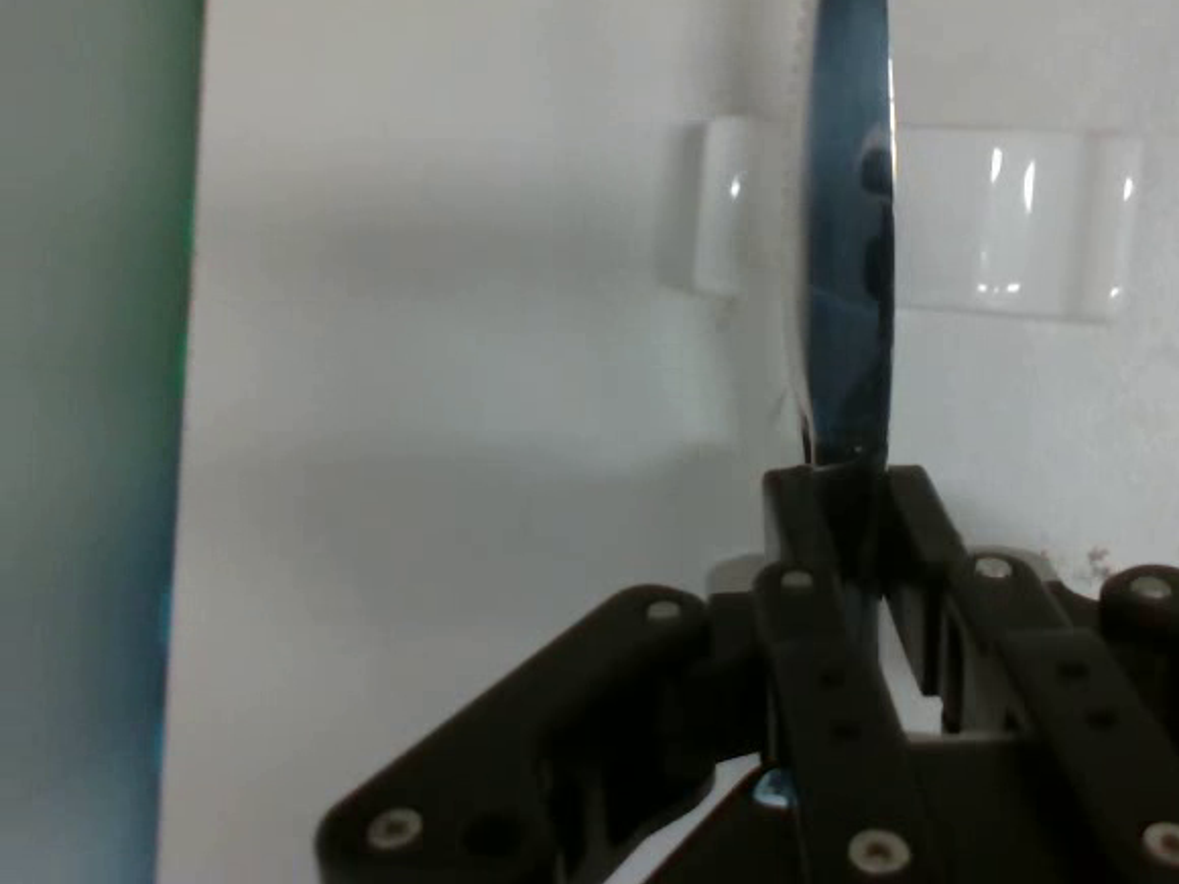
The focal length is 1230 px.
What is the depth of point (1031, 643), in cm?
12.4
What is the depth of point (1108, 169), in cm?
21.0
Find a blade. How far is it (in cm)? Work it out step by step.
Position in the image: (848, 216)
Edges: (805, 187), (893, 187)
Size in the image = 893 − 805 = 88 px
Physical size ≈ 1.2 cm
Depth = focal length × physical size ÷ size in the image = 1230 × 1.2 ÷ 88 = 16.8 cm
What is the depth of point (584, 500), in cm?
25.1
